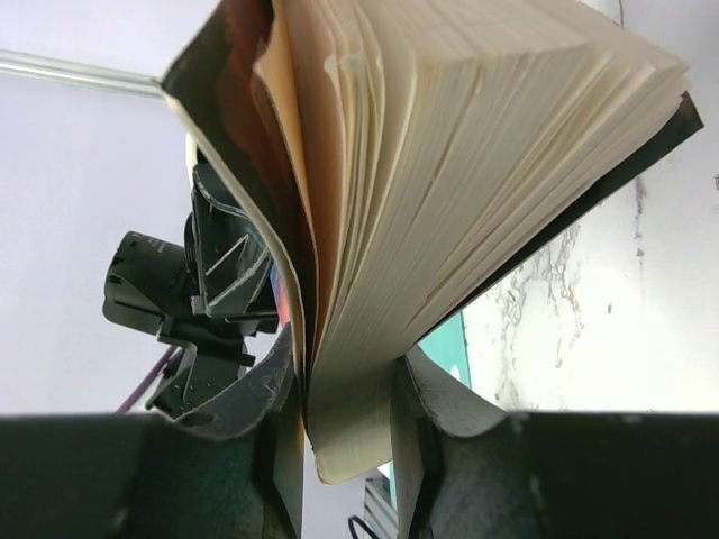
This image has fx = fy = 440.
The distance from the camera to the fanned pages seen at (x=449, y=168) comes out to 8 cm.
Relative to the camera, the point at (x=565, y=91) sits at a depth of 8 cm.
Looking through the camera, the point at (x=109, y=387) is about 76 cm away.
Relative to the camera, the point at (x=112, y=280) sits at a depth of 32 cm.
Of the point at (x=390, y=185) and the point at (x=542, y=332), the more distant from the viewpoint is the point at (x=542, y=332).
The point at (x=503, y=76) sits 8 cm from the camera.
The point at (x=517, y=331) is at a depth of 40 cm.
